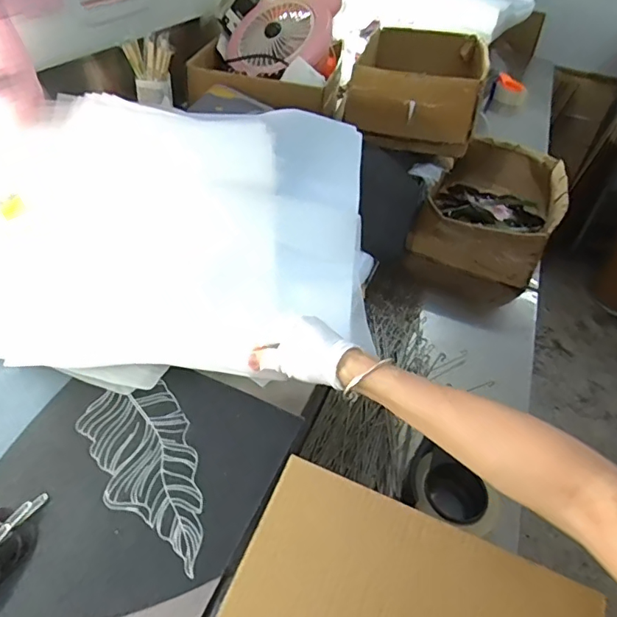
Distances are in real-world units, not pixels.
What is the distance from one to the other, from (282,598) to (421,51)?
4.039ft

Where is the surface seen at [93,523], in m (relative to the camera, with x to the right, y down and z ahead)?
(-0.192, 0.191, 0.446)

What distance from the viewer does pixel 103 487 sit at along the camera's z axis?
1.549 ft

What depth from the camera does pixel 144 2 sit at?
0.956m

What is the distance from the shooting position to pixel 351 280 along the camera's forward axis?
69.0cm

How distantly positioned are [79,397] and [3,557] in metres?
0.173

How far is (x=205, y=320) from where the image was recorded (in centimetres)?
64.5

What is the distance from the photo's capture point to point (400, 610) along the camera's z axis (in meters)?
0.422

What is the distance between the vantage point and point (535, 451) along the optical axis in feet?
1.266

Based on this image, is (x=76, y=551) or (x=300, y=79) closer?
(x=76, y=551)

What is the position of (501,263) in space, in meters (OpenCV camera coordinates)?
(0.390, -0.090, 1.008)

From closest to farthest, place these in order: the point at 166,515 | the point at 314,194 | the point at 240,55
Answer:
the point at 166,515, the point at 314,194, the point at 240,55

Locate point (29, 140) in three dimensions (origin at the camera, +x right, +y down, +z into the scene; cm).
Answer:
(-42.6, -25.6, 76.1)

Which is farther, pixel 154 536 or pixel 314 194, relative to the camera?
pixel 314 194

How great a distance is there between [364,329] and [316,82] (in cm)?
63.3

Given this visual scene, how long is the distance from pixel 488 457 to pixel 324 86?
0.845m

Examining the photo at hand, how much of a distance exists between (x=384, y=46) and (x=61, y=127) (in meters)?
0.830

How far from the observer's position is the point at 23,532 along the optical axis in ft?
1.415

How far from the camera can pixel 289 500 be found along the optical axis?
1.522 ft

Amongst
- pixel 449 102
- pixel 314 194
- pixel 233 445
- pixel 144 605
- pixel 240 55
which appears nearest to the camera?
pixel 144 605

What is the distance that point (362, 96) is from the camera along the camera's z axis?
97.6 centimetres

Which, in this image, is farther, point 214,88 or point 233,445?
point 214,88

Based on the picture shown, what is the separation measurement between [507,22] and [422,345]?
1717mm
